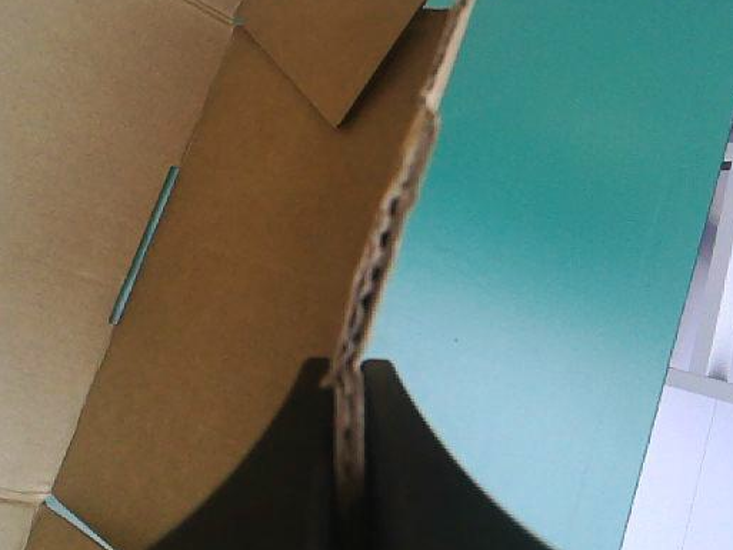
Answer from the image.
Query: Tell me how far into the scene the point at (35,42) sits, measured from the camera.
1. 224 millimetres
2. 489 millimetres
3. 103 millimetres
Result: 1
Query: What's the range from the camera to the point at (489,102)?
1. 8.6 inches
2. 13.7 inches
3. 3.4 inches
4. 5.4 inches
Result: 2
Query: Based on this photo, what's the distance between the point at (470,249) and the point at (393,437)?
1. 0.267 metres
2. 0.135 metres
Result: 1
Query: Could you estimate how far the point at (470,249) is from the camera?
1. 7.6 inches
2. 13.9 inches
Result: 2
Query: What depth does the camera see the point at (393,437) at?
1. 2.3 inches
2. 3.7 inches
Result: 2
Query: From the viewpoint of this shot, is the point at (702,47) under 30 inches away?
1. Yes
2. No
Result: 1
